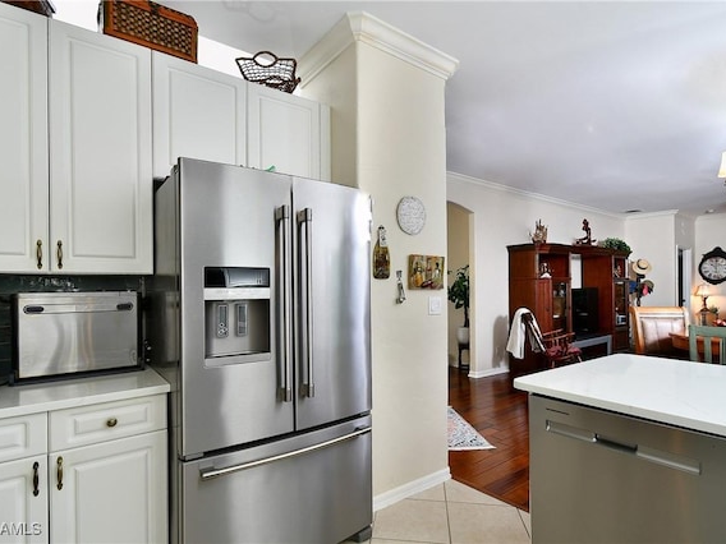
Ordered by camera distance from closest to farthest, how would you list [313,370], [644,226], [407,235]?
[313,370] → [407,235] → [644,226]

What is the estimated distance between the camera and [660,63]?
259 cm

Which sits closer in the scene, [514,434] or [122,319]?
[122,319]

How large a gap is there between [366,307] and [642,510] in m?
1.26

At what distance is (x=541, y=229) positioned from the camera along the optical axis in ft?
18.6

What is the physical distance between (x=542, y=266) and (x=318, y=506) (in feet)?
16.3

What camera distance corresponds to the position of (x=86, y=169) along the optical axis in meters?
1.71

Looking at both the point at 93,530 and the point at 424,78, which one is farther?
the point at 424,78

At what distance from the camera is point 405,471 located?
2370mm

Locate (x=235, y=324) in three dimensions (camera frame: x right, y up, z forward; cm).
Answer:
(-53, -22, 168)

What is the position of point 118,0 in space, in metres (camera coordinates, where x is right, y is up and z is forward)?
(-1.11, 1.23, 1.83)

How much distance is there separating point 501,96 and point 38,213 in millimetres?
2919

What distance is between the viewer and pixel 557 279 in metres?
5.80

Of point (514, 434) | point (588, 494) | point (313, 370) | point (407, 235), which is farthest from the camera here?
point (514, 434)

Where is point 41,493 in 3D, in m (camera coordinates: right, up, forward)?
(-1.10, -0.76, 1.38)

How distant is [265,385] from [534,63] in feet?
8.20

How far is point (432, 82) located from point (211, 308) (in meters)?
1.95

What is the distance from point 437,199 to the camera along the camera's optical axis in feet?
8.45

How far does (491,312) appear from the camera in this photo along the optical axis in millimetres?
5579

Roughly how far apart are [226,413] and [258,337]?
1.05 ft

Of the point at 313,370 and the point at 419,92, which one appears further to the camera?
the point at 419,92

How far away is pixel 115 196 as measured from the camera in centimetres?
178

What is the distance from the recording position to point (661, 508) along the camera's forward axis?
123cm
